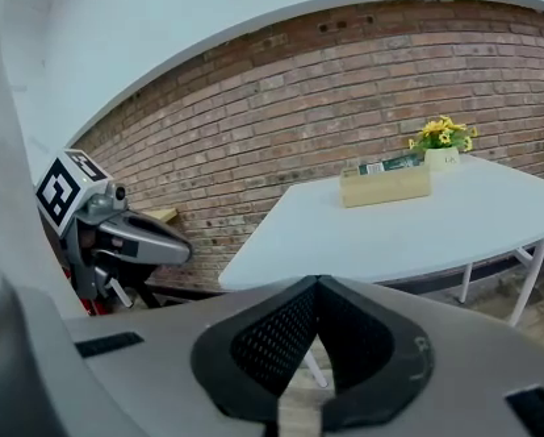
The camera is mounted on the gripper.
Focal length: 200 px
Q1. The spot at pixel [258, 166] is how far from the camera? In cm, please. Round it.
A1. 90

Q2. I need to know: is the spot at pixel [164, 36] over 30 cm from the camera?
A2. Yes

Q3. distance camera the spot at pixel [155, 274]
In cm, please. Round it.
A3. 163

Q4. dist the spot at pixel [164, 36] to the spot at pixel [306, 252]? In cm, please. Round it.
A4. 105

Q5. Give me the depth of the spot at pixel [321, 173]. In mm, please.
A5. 818

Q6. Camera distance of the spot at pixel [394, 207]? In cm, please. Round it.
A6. 41

